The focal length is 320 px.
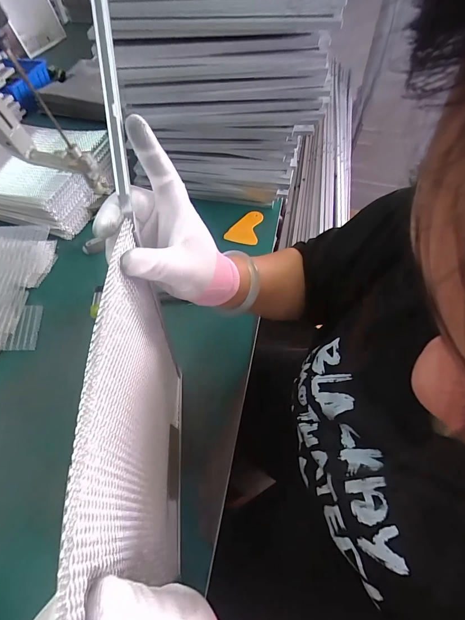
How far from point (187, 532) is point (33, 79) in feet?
4.369

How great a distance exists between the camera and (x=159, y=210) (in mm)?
261

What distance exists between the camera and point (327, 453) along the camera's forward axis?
0.318 m

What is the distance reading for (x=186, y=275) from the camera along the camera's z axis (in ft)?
0.856

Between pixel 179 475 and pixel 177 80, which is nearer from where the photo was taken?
pixel 179 475

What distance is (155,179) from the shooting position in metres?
0.243

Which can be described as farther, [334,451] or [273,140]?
[273,140]

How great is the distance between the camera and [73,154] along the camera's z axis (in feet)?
0.891

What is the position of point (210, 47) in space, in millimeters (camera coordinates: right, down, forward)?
(-33, -389, 458)

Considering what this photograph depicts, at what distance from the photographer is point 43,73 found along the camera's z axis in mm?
1019

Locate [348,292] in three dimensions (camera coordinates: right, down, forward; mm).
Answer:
(118, -19, 333)

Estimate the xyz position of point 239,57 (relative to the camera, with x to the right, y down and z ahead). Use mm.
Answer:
(11, -381, 468)

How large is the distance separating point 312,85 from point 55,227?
55.0 cm

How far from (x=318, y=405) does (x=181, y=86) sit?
51.2cm

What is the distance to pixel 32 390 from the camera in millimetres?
508

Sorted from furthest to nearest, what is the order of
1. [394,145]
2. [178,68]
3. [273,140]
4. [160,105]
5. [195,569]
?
[394,145], [273,140], [160,105], [178,68], [195,569]

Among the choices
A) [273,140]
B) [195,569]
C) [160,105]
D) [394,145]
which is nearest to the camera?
[195,569]

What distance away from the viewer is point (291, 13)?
414 millimetres

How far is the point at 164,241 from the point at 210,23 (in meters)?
0.364

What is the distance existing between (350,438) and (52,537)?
1.346ft

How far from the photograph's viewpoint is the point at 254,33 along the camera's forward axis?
44.0 centimetres

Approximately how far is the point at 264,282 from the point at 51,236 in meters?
0.537
